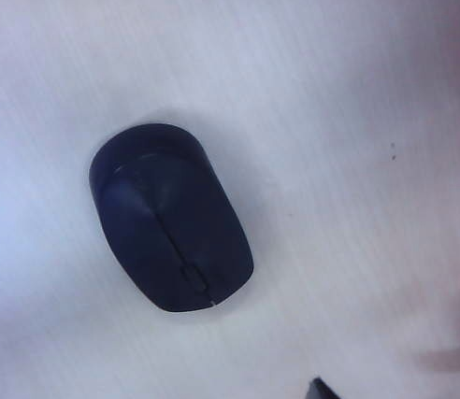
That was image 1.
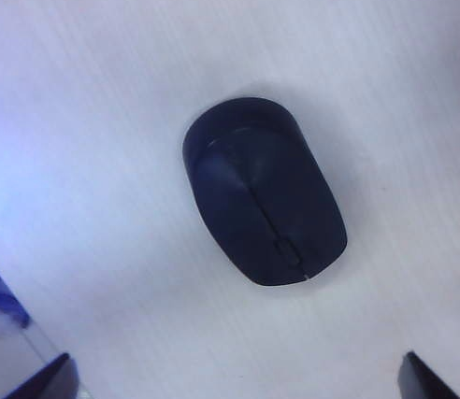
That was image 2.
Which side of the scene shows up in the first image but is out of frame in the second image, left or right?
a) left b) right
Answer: b
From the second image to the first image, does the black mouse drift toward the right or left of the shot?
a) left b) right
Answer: a
